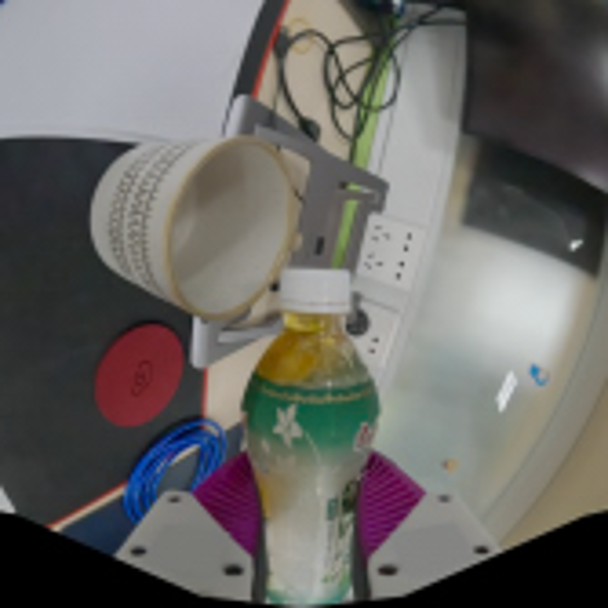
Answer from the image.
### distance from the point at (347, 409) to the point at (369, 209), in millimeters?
Between the point at (347, 409) and the point at (369, 209), the distance is 290 mm.

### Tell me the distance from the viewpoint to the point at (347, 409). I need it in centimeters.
The estimated depth of the point at (347, 409) from the camera is 10.4 cm.

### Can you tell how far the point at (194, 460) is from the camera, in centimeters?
Looking through the camera, the point at (194, 460) is about 32.1 cm away.

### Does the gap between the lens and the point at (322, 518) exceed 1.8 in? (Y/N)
Y

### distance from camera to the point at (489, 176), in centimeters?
Looking through the camera, the point at (489, 176) is about 36.4 cm away.

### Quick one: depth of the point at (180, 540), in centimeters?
The estimated depth of the point at (180, 540) from the camera is 6.6 cm.

